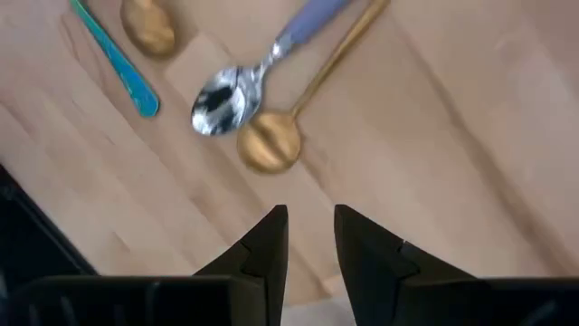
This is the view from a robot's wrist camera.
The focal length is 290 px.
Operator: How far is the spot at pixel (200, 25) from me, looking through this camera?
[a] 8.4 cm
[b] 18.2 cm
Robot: b
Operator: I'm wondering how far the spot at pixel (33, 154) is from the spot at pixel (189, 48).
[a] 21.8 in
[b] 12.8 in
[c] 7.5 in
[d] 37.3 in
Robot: c
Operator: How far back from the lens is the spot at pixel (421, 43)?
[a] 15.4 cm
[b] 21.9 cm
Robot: a
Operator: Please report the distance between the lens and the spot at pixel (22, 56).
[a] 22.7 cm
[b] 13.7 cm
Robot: a
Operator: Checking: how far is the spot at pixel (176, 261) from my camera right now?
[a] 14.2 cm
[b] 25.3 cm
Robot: b
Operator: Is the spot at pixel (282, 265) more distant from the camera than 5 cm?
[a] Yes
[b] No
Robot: a
